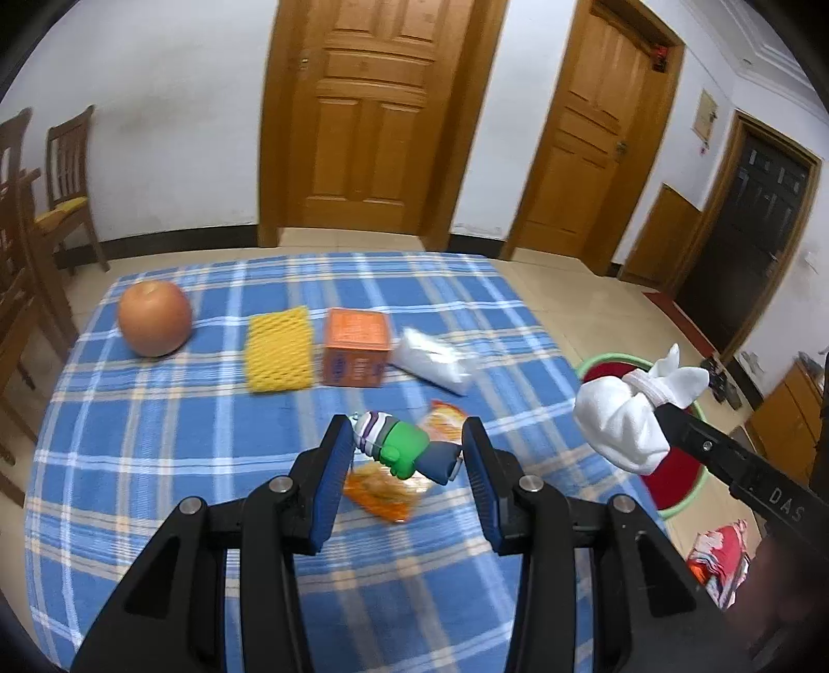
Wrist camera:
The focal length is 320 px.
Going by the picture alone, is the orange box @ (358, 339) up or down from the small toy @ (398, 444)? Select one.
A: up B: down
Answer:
A
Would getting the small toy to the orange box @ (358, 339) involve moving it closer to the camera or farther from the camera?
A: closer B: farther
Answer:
B
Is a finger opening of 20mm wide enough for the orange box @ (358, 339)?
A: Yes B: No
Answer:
B
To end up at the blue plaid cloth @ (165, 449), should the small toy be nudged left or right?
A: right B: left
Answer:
B
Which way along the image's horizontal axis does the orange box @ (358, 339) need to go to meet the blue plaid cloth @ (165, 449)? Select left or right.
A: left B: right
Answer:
A
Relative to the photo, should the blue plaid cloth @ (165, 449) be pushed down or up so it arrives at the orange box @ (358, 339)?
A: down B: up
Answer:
B
